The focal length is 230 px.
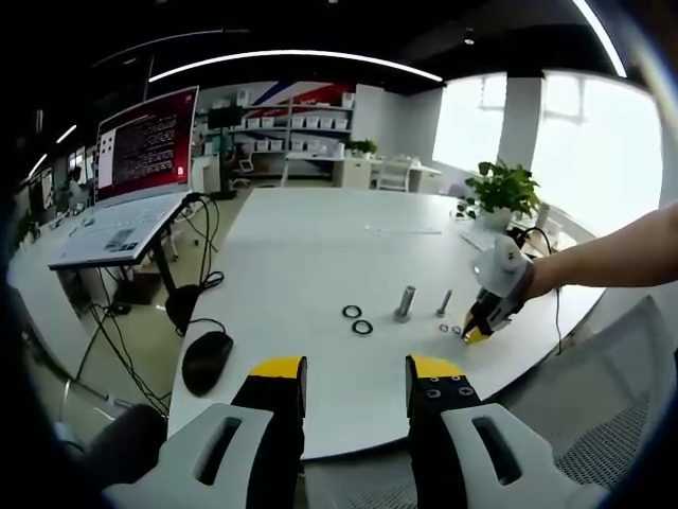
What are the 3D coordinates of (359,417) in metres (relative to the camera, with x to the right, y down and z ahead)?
(0.009, 0.194, 0.230)

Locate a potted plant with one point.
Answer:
(498, 191)

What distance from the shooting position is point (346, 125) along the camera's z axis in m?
4.65

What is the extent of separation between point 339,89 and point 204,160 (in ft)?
11.53

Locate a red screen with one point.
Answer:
(146, 143)

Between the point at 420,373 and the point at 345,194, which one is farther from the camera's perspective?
the point at 345,194

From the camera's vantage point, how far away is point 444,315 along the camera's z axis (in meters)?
0.41

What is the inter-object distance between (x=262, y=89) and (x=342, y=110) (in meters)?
2.01

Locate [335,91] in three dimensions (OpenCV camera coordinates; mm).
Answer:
(-395, -3948, 4196)

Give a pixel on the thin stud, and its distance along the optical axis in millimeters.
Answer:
(447,297), 415 millimeters

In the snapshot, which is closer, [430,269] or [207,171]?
[430,269]

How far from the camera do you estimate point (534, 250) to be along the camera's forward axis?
0.79 meters

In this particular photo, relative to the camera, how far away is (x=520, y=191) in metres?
0.82

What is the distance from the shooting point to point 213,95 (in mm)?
3431

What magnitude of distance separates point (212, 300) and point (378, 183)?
320.7 centimetres

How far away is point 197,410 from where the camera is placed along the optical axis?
0.613ft

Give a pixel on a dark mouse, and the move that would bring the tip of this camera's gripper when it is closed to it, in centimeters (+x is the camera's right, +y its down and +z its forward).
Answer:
(207, 361), offset (-19.4, 8.6, 11.2)

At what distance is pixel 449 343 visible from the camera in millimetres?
349

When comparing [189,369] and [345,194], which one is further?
[345,194]

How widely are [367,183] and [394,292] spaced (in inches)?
115.16

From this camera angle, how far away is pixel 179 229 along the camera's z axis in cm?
231.0
